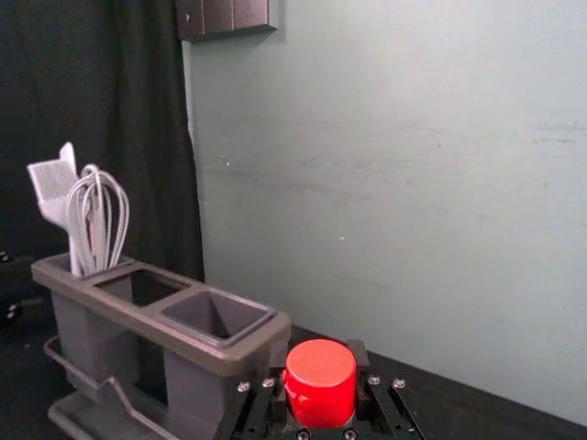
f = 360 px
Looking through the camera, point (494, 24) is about 22.1 inches away.
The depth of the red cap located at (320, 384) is 5.1 inches.
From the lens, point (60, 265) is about 12.4 inches away.
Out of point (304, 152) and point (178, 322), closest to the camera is point (178, 322).
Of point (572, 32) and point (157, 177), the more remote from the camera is point (157, 177).
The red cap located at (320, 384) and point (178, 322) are 4.8 inches apart.
